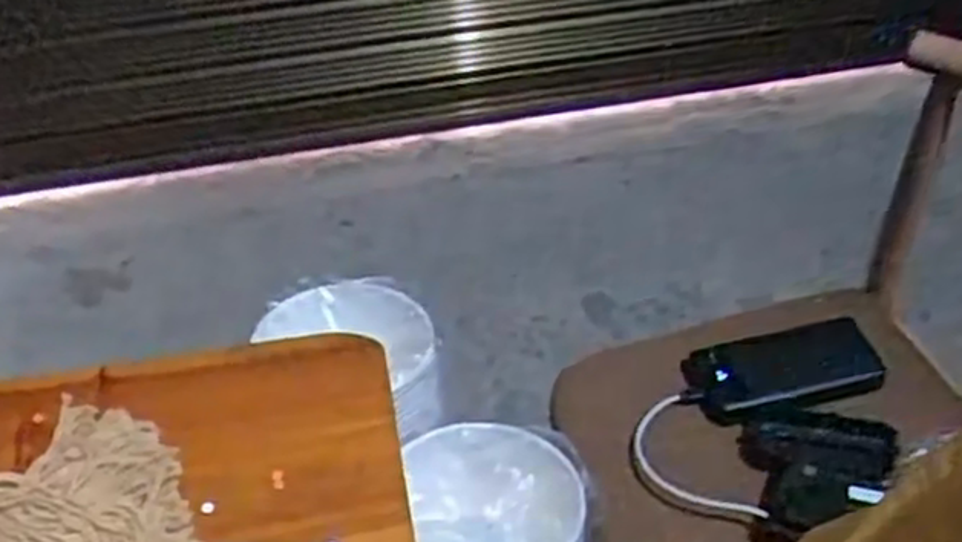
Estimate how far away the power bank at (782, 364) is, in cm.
88.6
